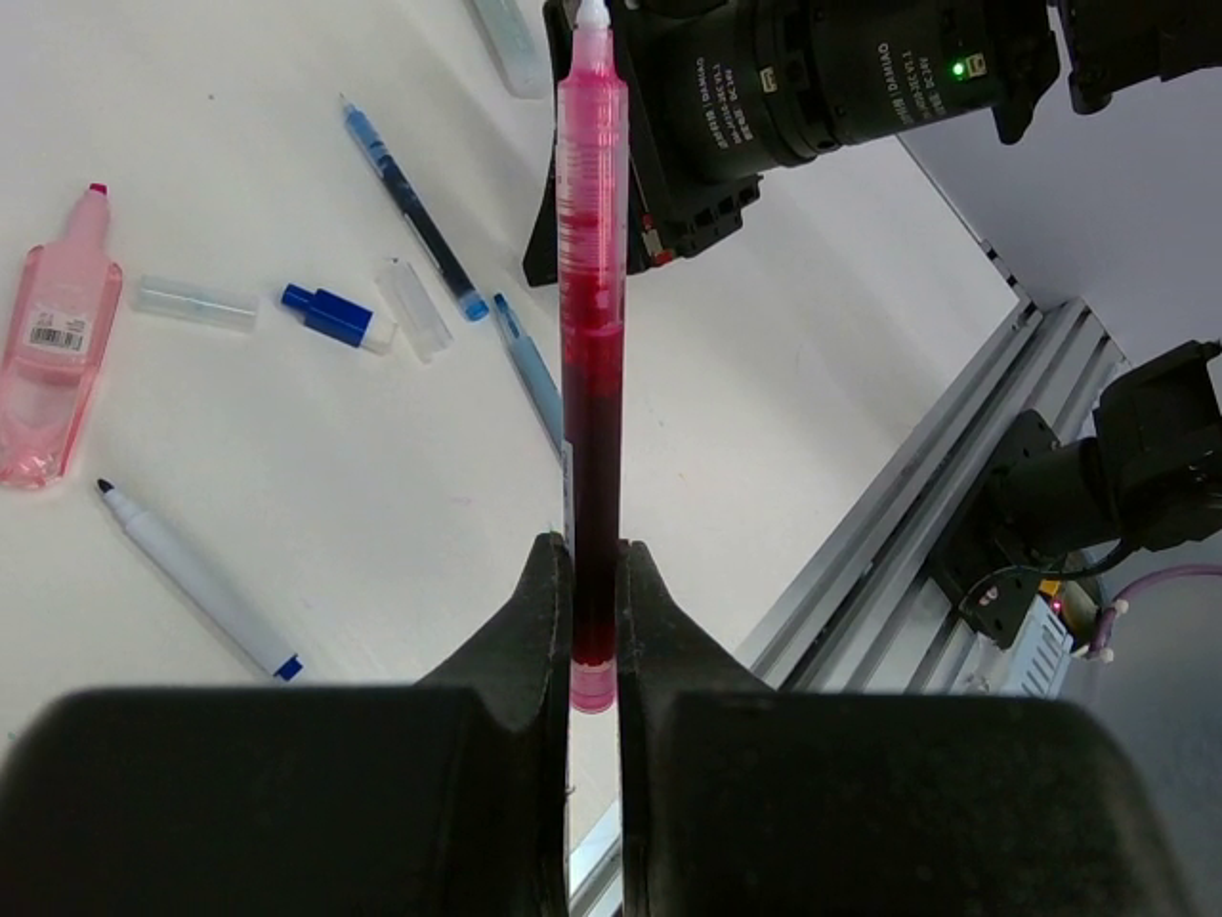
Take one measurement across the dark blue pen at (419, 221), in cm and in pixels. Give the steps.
Actual span ≈ 12.1 cm
Endpoints: (343, 102), (481, 318)
Apparent span = √((481 - 343)² + (318 - 102)²) = 256 px
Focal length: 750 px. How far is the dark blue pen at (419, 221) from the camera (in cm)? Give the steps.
Distance from the camera = focal length · actual span / apparent span = 750 · 12.1 / 256 = 35.4 cm
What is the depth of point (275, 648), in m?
0.242
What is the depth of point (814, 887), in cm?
3.0
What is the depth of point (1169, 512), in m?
0.375
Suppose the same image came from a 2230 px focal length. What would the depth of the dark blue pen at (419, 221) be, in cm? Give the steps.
Distance from the camera = focal length · actual span / apparent span = 2230 · 12.1 / 256 = 105.4 cm
